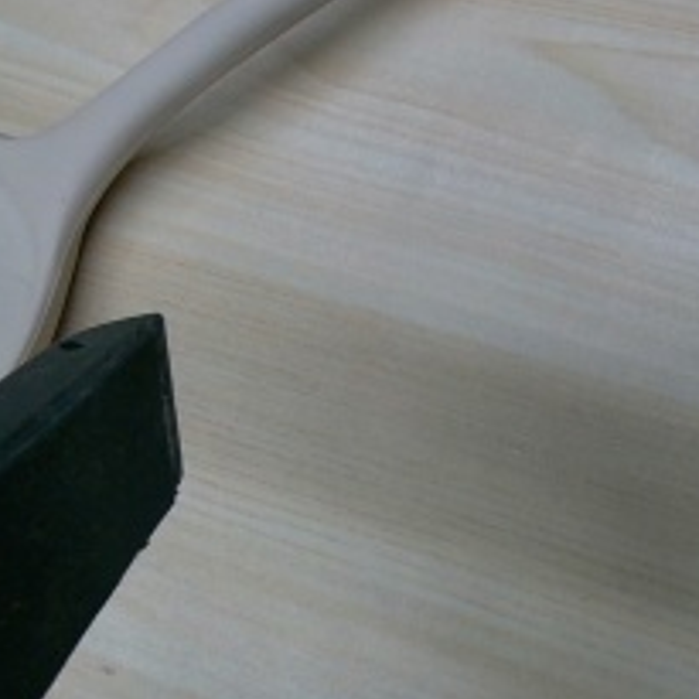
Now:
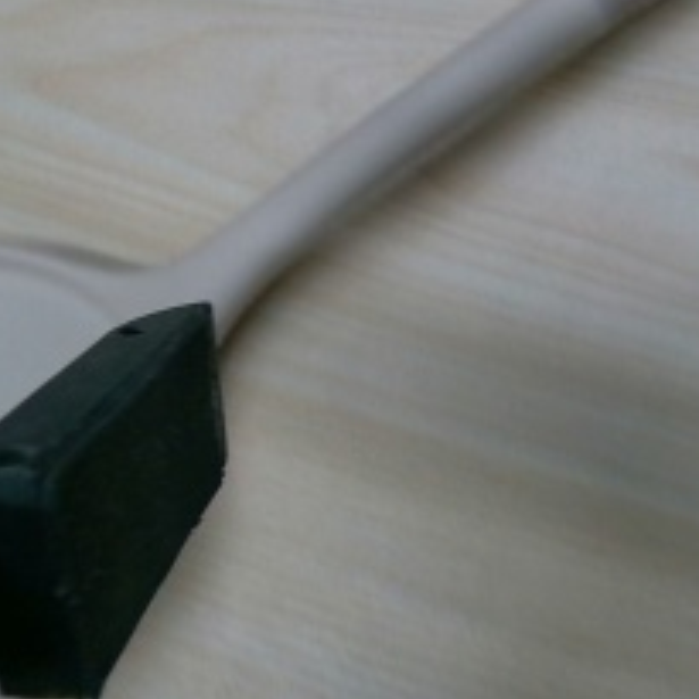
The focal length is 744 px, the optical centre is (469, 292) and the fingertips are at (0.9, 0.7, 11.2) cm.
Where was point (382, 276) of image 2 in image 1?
[252, 147]
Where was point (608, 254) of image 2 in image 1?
[456, 124]
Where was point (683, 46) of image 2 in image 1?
out of view
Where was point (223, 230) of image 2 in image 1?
[91, 103]
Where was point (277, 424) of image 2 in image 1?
[152, 280]
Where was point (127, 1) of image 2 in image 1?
out of view
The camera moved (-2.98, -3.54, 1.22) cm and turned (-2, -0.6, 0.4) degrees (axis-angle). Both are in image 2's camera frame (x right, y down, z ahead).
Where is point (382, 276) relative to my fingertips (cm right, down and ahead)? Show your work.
In image 1: (252, 147)
Lens distortion: small
Without the rotation = (252, 147) rotated by (2, 0.6, -0.4) degrees = (258, 122)
Shift in y = 122 - 276 = -154 px
Pixels from centre = 122 - 292 = -170 px
Depth = (focal length * move down - pixels from centre * move ahead) / shift = (744 * (-3.54) - (-170) * 1.22) / (-154) = (-2633.76 - (-207.4)) / (-154) = -2426.36 / (-154) = 15.8 cm
Right of the camera = (x - centre x) * depth / focal length = (382 - 469) * 15.8 / 744 = -1.8 cm
Down from the camera = (y - centre y) * depth / focal length = (276 - 292) * 15.8 / 744 = -0.3 cm
Offset = (right, down, depth) - fingertips = (-1.8, -0.3, 15.8) - (0.9, 0.7, 11.2) = (-2.7, -1.0, 4.6) cm
Between the fingers? no
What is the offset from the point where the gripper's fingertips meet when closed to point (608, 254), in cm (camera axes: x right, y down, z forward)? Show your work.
In image 1: (456, 124)
Lens distortion: small
Without the rotation = (456, 124) rotated by (2, 0.6, -0.4) degrees = (462, 97)
Shift in y = 97 - 254 = -157 px
Pixels from centre = 97 - 292 = -195 px
Depth = (focal length * move down - pixels from centre * move ahead) / shift = (744 * (-3.54) - (-195) * 1.22) / (-157) = (-2633.76 - (-237.9)) / (-157) = -2395.86 / (-157) = 15.3 cm
Right of the camera = (x - centre x) * depth / focal length = (608 - 469) * 15.3 / 744 = 2.9 cm
Down from the camera = (y - centre y) * depth / focal length = (254 - 292) * 15.3 / 744 = -0.8 cm
Offset = (right, down, depth) - fingertips = (2.9, -0.8, 15.3) - (0.9, 0.7, 11.2) = (2.0, -1.5, 4.1) cm
Between the fingers? no
